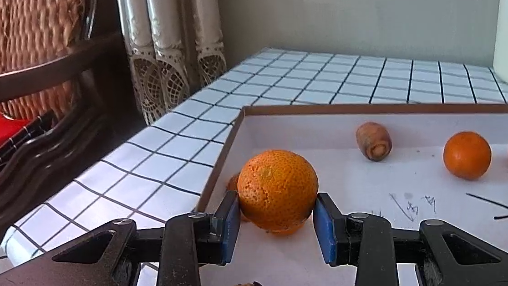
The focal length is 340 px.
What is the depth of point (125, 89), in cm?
70.5
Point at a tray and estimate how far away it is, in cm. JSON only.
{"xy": [397, 108], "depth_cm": 30.0}
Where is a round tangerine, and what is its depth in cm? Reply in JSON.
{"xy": [467, 155], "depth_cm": 24.4}
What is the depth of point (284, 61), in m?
0.589
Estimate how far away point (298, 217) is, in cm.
14.1
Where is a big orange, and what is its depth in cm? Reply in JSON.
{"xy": [278, 197], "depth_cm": 13.9}
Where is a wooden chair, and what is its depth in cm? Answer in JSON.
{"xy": [19, 59], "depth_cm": 78.5}
